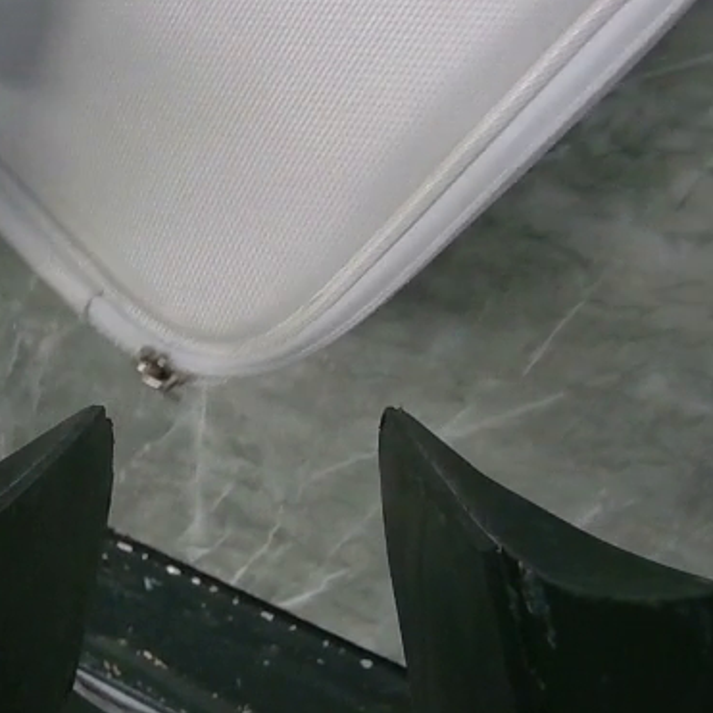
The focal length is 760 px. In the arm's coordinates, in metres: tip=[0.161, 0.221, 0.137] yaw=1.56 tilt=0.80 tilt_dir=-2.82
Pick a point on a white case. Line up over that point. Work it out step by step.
White case: at (227, 97)
Spot straight below the gripper: (372, 341)
Gap right in the picture ≈ -0.016 m
Gap up in the picture ≈ 0.069 m
Picture right, in the arm's axes = (cos(yaw), sin(yaw)) = (cos(1.56), sin(1.56)) = (0.011, 1.000)
Picture up, in the arm's axes = (-sin(yaw), cos(yaw)) = (-1.000, 0.011)
Move = gap right * picture right + gap up * picture up = -0.016 * (0.011, 1.000) + 0.069 * (-1.000, 0.011) = (-0.069, -0.015) m
New position = tip + move = (0.161, 0.221) + (-0.069, -0.015) = (0.092, 0.206) m
Distance to move = sqrt((-0.069)^2 + (-0.015)^2) = 0.071 m
Already lined up (within 0.02 m)? 0.071 >= 0.02, so no
